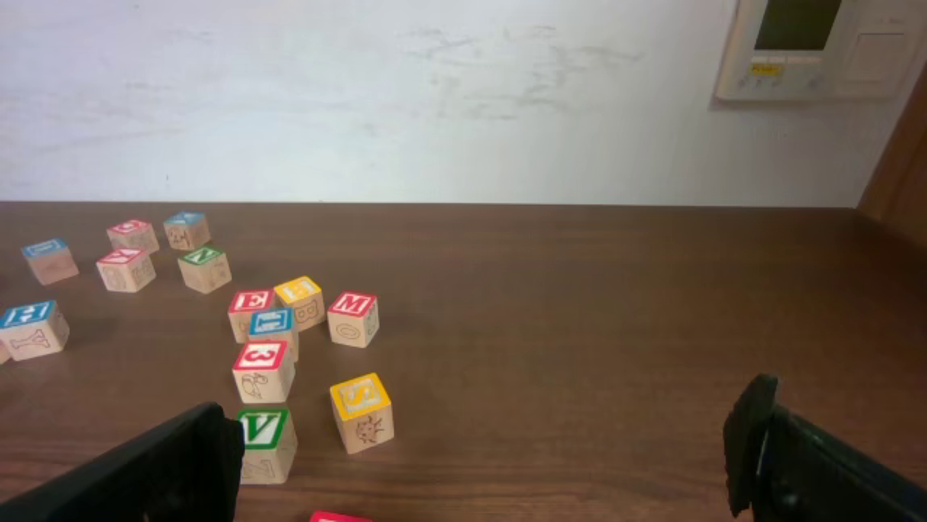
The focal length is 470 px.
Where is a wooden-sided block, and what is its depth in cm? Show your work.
Position in the image: (49, 260)
Edges: (43, 242), (57, 280)
Span in the image = sqrt((57 - 43)^2 + (280 - 242)^2) = 40 px
Physical span: about 3.8 cm
Distance from the camera = focal length * physical span / span in the image = 470 * 3.8 / 40 = 44.6 cm
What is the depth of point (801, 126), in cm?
58.9
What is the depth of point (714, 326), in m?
0.405
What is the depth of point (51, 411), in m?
0.313
